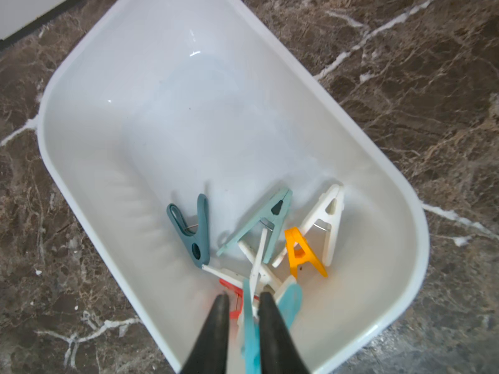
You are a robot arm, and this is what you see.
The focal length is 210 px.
If the photo were rotated 90 degrees counterclockwise, would the orange clothespin at (301, 256) appear below or above the blue clothespin at (195, 240)? Answer: above
If the gripper moved sideways into the orange clothespin at (301, 256), which side of the gripper, right or left, would lead into the contact, as the camera sees it? Answer: right
